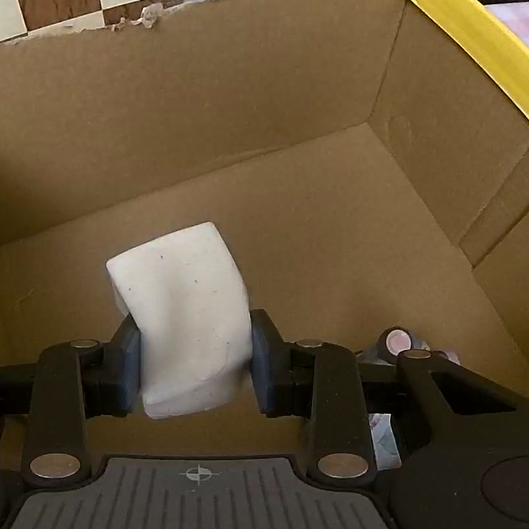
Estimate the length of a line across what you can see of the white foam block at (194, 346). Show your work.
Real span: about 5.5 cm
Endpoints: (164, 236), (211, 408)
Span in pixels = sqrt((211 - 164)^2 + (408 - 236)^2) = 178 px
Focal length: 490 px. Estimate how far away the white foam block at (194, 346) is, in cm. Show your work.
Depth = focal length * real span / span in pixels = 490 * 5.5 / 178 = 15.1 cm
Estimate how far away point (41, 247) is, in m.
0.238
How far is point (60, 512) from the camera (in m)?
0.051
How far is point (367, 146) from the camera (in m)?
0.277
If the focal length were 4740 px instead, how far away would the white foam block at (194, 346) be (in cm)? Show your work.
Depth = focal length * real span / span in pixels = 4740 * 5.5 / 178 = 146.5 cm
